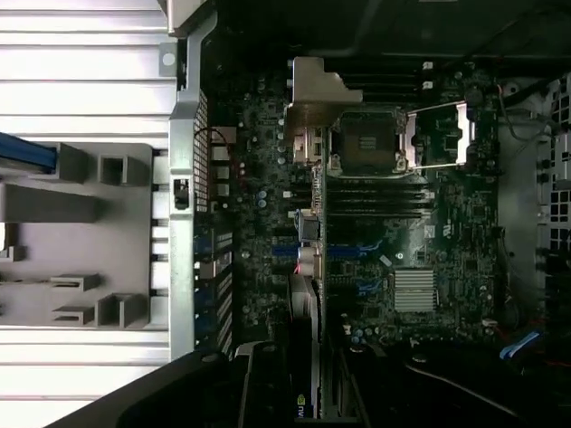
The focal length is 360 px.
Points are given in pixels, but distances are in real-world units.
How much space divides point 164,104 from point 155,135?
3.6 cm

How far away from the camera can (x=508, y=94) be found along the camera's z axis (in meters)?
0.398

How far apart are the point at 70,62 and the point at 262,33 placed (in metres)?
0.236

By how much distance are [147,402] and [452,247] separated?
1.209 feet

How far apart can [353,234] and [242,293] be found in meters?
0.134

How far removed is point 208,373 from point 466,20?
352mm

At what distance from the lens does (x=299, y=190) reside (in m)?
0.378

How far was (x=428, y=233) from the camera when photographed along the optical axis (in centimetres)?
38.1

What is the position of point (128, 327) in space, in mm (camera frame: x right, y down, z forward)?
(-176, 127, 395)

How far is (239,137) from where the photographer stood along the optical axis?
1.256 feet

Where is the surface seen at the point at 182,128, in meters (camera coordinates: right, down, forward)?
(-0.068, -0.056, 0.234)

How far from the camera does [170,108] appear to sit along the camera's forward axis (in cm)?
40.2

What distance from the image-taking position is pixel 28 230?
396 mm

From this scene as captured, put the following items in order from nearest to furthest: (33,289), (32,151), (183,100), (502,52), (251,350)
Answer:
(251,350) → (183,100) → (32,151) → (502,52) → (33,289)

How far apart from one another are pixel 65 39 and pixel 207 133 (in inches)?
8.85

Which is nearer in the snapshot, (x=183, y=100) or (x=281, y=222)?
(x=183, y=100)

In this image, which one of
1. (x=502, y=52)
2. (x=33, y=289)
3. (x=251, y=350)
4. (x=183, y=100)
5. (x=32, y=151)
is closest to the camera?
(x=251, y=350)

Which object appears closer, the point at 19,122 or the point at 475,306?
the point at 475,306

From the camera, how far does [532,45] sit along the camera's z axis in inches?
13.91

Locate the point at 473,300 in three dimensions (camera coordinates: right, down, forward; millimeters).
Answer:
(203, 94, 379)

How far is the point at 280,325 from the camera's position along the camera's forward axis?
13.7 cm

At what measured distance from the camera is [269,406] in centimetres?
7.6

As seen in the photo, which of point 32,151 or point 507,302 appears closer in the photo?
point 32,151
